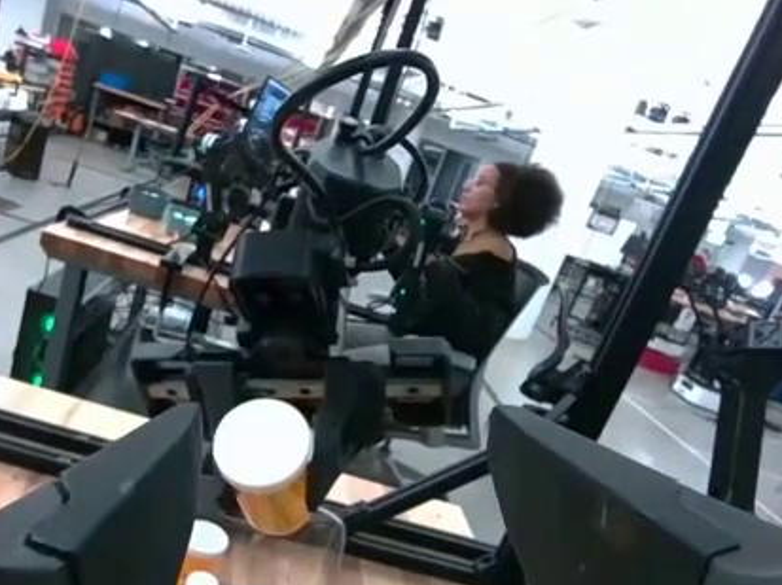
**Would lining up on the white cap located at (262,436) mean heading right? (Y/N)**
N

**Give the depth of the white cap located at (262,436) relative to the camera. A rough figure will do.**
262 mm.

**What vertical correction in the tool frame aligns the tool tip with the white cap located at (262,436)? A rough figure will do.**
The white cap located at (262,436) is 77 mm down.

